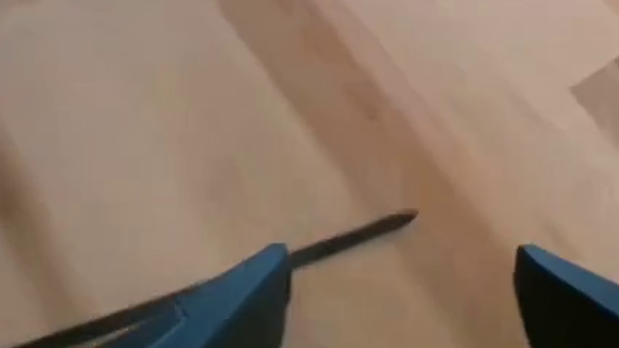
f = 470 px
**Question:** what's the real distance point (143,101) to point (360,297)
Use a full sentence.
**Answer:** Between point (143,101) and point (360,297), the distance is 92 millimetres.

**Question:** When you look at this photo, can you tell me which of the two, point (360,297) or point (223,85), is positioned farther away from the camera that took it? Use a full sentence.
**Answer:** Given point (360,297) and point (223,85), the farther one from the lens is point (223,85).

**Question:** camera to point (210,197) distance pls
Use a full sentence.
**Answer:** The depth of point (210,197) is 144 millimetres.

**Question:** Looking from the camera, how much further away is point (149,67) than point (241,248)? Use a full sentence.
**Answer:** The offset in depth of point (149,67) relative to point (241,248) is 23 millimetres.

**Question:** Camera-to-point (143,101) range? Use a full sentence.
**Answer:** The camera is separated from point (143,101) by 157 millimetres.

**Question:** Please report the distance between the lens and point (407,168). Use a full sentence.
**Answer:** The estimated depth of point (407,168) from the camera is 149 millimetres.

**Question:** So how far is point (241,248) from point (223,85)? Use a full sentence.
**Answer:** The distance from point (241,248) to point (223,85) is 55 millimetres.

